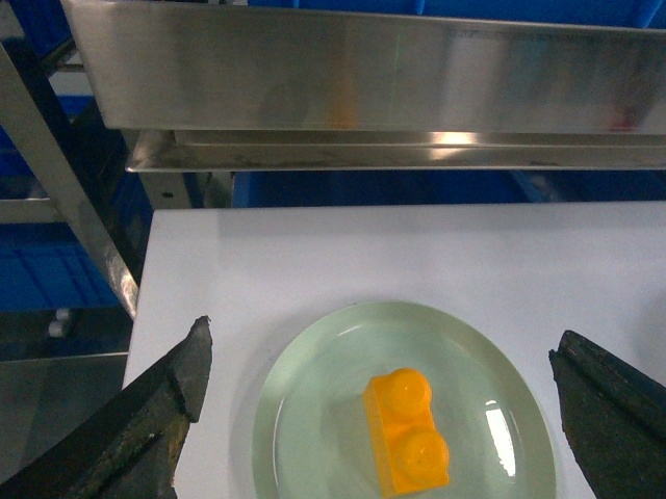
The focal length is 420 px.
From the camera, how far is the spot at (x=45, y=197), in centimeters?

43.3 cm

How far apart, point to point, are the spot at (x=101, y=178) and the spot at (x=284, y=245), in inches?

10.3 in

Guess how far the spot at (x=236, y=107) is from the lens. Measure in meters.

0.245 m

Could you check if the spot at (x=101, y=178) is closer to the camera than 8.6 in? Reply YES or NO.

NO

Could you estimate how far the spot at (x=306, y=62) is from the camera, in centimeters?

23.0 cm

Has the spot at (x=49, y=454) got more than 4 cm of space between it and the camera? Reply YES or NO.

YES

